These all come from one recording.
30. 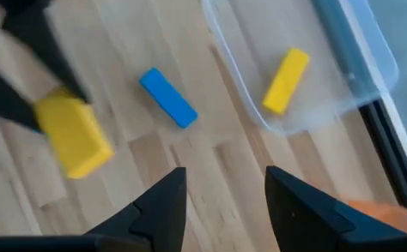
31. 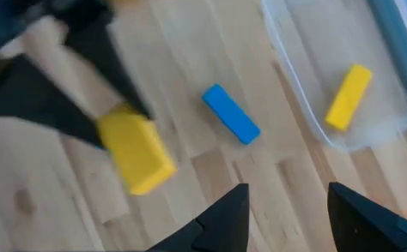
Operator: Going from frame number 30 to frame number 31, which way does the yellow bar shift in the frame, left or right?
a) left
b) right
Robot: b
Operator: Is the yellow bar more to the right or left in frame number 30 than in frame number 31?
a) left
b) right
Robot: a
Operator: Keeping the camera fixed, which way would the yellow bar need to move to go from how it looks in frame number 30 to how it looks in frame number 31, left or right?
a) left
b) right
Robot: b
